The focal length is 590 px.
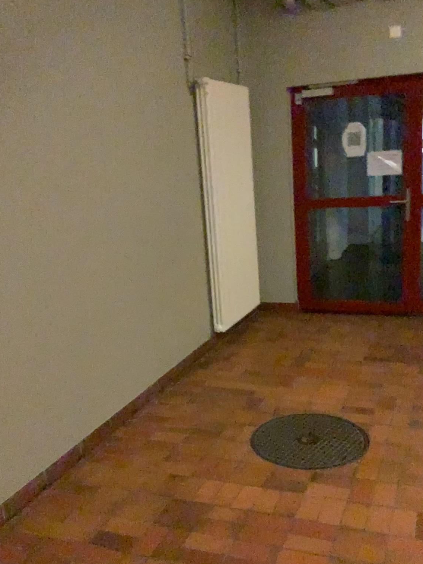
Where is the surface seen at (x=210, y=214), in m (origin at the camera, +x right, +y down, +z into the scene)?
(0.00, -0.53, 4.76)

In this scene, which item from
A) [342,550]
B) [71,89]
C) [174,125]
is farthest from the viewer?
[174,125]

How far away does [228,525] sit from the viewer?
258 centimetres

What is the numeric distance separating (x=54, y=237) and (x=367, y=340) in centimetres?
276

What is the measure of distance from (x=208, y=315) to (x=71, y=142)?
2.07m

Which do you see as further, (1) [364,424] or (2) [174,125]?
(2) [174,125]

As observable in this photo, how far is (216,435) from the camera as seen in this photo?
342 centimetres

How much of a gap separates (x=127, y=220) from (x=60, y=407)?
4.11 feet

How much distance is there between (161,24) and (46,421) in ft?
9.01

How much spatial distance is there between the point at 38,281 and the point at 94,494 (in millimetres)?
1083

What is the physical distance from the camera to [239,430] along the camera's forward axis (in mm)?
3475

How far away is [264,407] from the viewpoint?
3755 millimetres

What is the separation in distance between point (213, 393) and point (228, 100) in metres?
2.46

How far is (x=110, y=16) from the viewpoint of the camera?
353 centimetres

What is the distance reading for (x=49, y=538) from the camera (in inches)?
101

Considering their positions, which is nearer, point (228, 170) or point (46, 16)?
point (46, 16)

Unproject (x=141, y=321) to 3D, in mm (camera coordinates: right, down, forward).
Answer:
(-469, 262, 3974)

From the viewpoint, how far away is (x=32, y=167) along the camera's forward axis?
2.93m

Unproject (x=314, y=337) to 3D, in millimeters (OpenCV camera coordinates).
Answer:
(860, 466, 4929)

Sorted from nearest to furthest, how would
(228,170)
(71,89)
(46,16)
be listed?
(46,16), (71,89), (228,170)

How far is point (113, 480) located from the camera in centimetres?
300

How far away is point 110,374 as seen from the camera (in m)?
3.63
